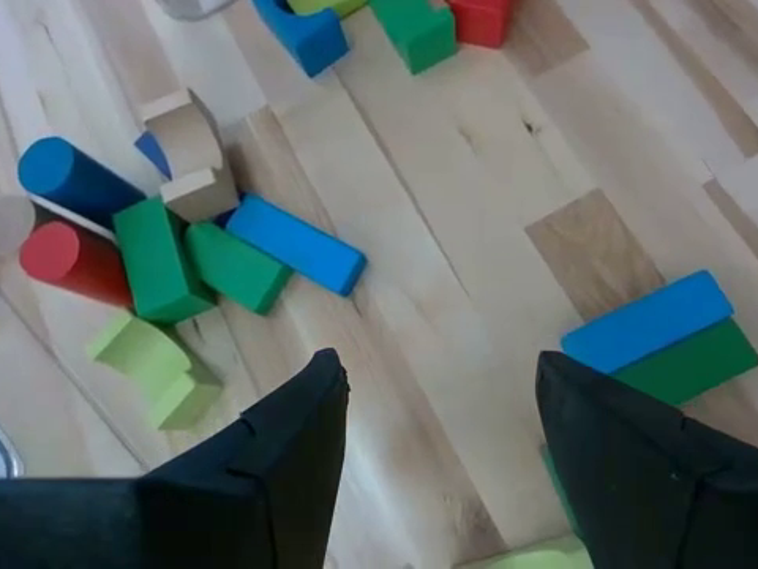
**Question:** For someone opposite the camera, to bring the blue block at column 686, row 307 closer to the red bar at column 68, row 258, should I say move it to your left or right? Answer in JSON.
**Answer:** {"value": "right"}

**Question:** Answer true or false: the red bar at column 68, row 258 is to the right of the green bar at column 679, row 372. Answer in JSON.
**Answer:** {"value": "false"}

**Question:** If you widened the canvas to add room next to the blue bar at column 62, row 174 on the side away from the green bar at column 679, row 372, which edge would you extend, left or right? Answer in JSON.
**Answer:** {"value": "left"}

